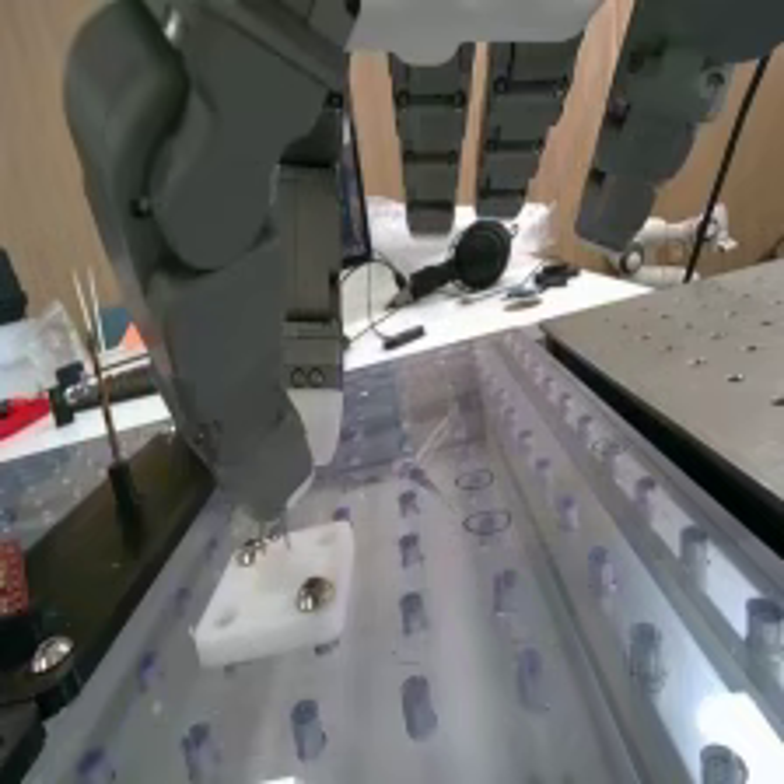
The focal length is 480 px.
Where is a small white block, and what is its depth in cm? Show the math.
Pixel: (250, 614)
Opposite edges: (209, 610), (352, 577)
Size in pixels = sqrt((352 - 209)^2 + (610 - 577)^2) = 147 px
Physical size ≈ 4.0 cm
Depth = focal length * physical size / size in pixels = 480 * 4.0 / 147 = 13.1 cm
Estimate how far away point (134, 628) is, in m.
0.145
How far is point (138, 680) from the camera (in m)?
0.125
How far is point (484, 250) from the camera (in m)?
0.884
